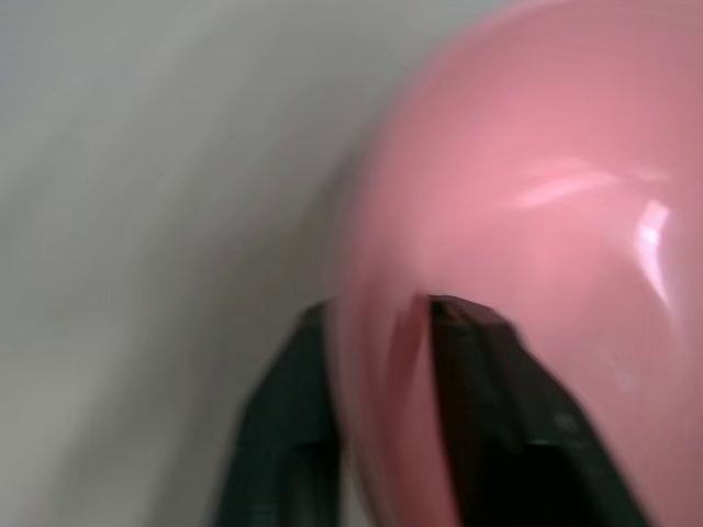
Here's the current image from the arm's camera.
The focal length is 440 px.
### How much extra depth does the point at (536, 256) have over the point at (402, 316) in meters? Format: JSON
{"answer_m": 0.026}

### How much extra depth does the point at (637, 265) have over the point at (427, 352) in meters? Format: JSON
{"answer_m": 0.031}

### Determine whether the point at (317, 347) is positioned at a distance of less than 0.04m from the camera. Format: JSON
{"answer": false}

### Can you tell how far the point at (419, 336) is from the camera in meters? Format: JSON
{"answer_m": 0.091}

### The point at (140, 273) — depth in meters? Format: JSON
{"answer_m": 0.122}

